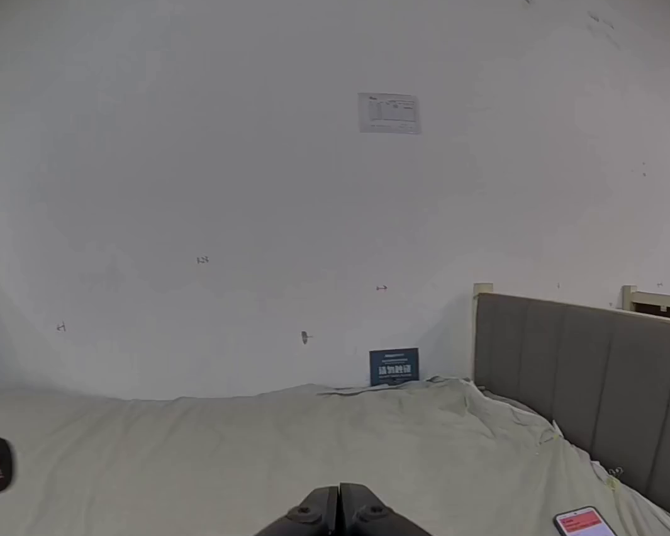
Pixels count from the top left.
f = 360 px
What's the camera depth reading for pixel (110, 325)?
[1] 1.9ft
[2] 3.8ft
[2] 3.8ft
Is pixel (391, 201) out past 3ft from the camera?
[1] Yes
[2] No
[1] Yes
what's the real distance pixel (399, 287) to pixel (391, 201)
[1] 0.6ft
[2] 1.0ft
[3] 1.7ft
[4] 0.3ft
[2] 1.0ft
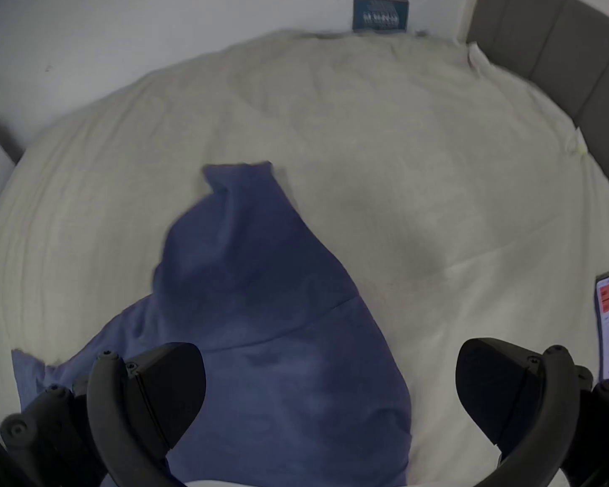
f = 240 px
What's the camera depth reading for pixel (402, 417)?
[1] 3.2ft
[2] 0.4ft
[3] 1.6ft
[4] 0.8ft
[2] 0.4ft
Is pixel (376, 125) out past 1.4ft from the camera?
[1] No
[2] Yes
[1] No
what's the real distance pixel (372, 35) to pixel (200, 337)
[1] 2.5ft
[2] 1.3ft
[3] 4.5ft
[1] 2.5ft
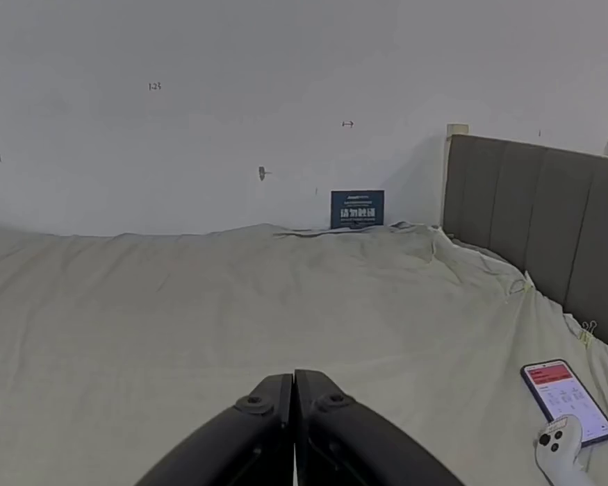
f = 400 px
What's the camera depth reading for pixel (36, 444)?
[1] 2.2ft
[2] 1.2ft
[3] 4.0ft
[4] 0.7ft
[2] 1.2ft
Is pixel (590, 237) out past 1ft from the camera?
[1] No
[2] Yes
[2] Yes
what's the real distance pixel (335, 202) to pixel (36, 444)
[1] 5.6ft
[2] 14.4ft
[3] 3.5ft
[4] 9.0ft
[3] 3.5ft
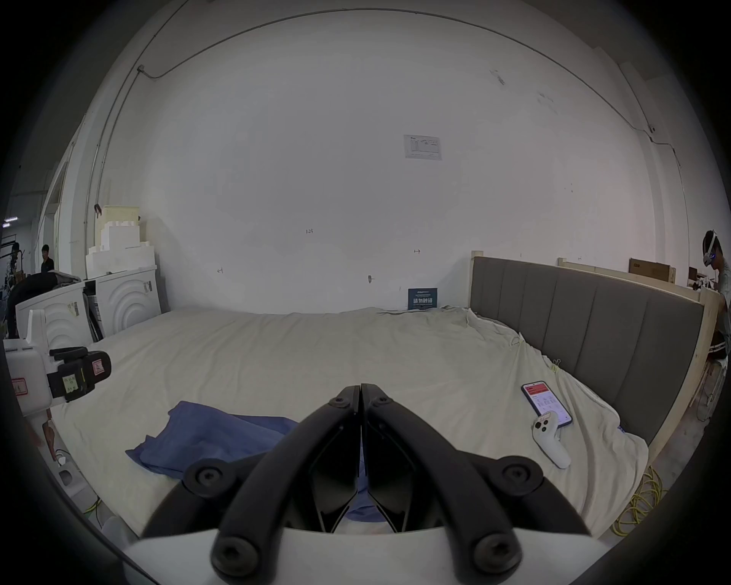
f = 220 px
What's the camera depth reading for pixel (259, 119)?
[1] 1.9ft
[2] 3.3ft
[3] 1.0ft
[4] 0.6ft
[2] 3.3ft
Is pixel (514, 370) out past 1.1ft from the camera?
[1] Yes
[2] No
[1] Yes
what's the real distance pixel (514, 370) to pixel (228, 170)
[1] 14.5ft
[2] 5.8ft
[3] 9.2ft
[2] 5.8ft
